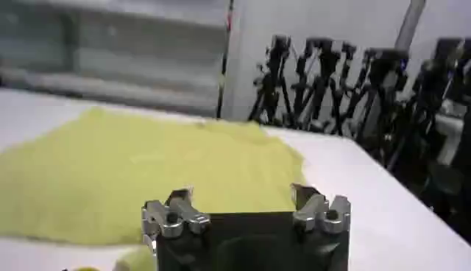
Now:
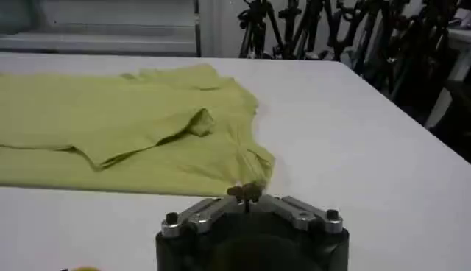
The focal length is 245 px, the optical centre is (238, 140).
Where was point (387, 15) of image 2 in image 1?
[383, 97]
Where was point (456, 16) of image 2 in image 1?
[443, 105]
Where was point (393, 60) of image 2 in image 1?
[389, 137]
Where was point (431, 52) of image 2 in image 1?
[422, 134]
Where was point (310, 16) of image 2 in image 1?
[317, 91]
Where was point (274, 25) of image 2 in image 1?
[286, 95]
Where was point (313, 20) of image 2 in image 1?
[320, 94]
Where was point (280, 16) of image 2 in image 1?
[291, 88]
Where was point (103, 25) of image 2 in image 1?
[130, 74]
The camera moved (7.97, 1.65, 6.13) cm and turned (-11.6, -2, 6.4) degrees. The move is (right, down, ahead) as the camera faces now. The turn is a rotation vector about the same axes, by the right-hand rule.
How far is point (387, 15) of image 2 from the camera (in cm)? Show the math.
Same point in image 1: (383, 97)
Lens distortion: small
Corrected for the turn = (383, 97) rotated by (11.6, 2, -6.4) degrees = (396, 23)
Parallax in x = 396 - 387 = 9 px, too small to triangulate
Depth by eye ≈ 108.8 cm
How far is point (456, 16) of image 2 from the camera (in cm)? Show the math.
Same point in image 1: (443, 105)
Lens distortion: small
Corrected for the turn = (443, 105) rotated by (11.6, 2, -6.4) degrees = (463, 24)
Parallax in y = 24 - 16 = 8 px, too small to triangulate
Depth by eye ≈ 127.1 cm
